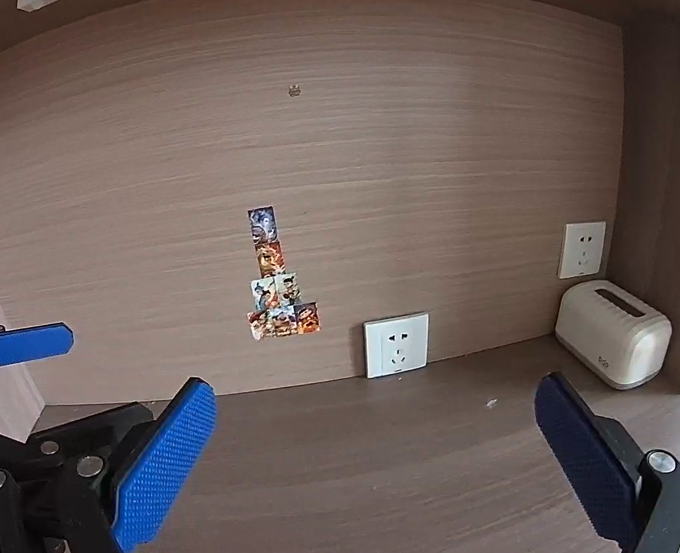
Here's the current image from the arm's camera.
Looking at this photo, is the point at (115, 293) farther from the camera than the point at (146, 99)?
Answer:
Yes
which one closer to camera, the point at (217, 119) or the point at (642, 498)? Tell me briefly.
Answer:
I'd say the point at (642, 498).
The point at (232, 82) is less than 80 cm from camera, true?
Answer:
Yes
